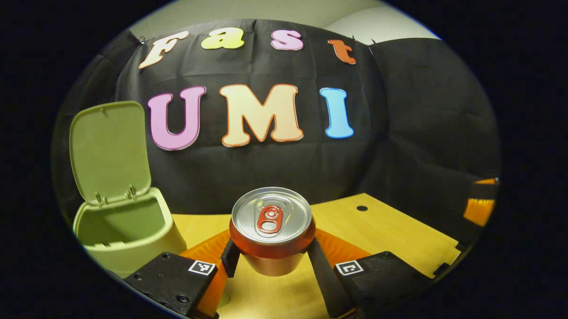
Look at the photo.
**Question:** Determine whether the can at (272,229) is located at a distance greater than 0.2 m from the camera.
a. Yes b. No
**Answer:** b

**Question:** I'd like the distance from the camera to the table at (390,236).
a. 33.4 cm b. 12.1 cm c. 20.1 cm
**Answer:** a

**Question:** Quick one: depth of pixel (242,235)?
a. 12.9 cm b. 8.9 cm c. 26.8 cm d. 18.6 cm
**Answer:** b

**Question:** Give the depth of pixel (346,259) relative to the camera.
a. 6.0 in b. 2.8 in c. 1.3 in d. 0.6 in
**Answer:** b

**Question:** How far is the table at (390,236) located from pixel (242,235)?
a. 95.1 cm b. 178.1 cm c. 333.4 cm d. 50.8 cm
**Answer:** d

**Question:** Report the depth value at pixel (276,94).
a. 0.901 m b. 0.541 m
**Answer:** b

